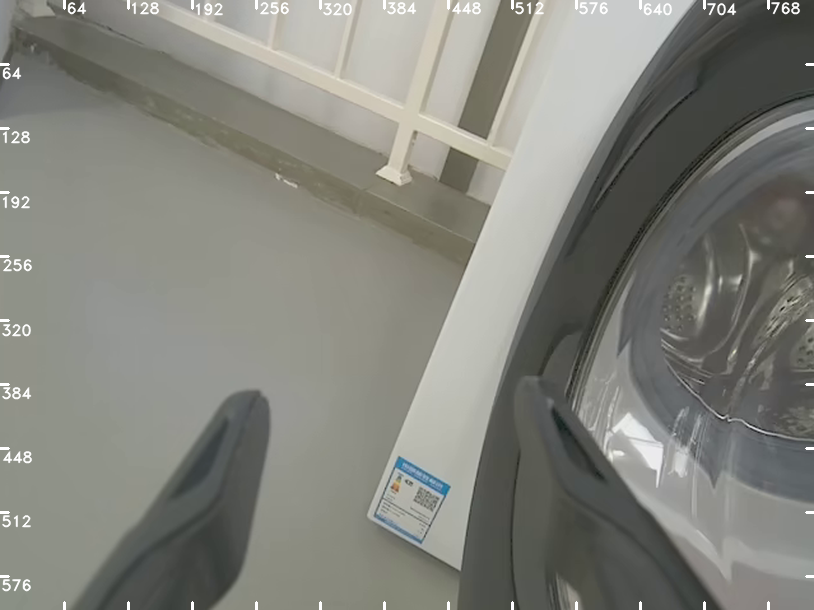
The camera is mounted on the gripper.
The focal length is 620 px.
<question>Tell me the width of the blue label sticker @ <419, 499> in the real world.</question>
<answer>about 7cm</answer>
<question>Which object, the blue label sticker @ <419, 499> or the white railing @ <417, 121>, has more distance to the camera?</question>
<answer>the white railing</answer>
